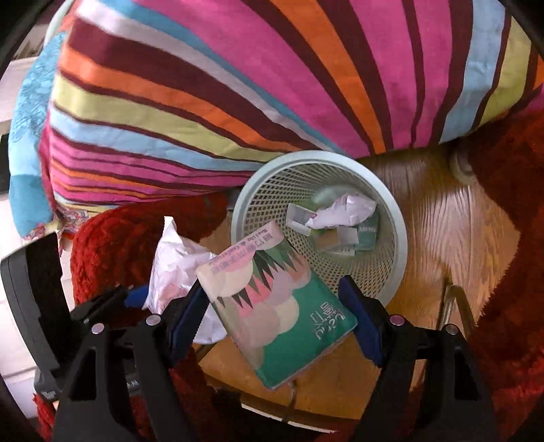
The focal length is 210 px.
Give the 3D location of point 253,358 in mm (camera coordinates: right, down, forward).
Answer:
(-9, 57, 74)

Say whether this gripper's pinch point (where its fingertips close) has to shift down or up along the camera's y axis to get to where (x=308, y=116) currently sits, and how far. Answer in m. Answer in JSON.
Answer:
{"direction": "up", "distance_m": 0.117}

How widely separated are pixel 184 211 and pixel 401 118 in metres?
0.364

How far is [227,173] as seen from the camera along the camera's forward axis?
0.278m

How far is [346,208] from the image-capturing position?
1.081 feet

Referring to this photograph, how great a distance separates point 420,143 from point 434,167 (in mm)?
196

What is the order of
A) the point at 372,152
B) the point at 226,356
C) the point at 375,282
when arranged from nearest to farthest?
the point at 372,152
the point at 375,282
the point at 226,356

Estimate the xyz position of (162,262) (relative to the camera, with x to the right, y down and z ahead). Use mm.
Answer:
(-83, 29, 135)

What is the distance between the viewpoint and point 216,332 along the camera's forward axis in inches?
5.09

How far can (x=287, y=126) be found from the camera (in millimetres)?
157

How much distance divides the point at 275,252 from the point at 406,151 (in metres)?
0.419

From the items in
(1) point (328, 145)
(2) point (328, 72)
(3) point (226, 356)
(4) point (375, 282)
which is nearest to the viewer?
(2) point (328, 72)

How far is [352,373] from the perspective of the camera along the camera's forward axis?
1.643ft

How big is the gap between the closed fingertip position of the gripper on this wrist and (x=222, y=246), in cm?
56.4

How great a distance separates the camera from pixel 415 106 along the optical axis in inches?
4.75

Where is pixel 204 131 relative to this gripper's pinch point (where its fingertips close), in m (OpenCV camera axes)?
(-0.061, -0.113, 0.026)

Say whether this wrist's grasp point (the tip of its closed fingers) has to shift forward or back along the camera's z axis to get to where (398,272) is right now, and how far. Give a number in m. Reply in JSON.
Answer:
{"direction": "forward", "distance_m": 0.077}

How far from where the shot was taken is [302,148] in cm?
22.9

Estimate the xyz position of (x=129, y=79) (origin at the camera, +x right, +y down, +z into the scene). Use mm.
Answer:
(-82, -81, 73)

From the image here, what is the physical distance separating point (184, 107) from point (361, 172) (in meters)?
0.185

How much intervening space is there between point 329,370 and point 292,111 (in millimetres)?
716

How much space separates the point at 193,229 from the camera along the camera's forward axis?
0.381 meters

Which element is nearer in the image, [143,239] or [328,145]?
[328,145]

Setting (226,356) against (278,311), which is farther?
(226,356)

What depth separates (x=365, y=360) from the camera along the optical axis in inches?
18.67

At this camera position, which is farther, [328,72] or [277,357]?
[328,72]

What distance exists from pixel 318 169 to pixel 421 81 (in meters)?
0.205
